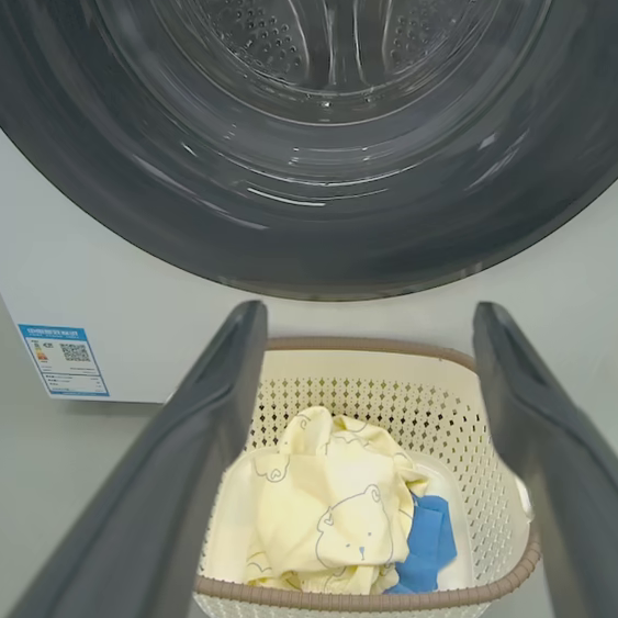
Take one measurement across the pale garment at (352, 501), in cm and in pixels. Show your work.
Real size ≈ 14.1 cm
Opposite edges: (252, 494), (413, 506)
Size in the image = √((413 − 252)² + (506 − 494)²) = 161 px
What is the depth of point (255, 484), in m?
0.495
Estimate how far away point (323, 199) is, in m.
0.407
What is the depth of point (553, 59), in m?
0.349
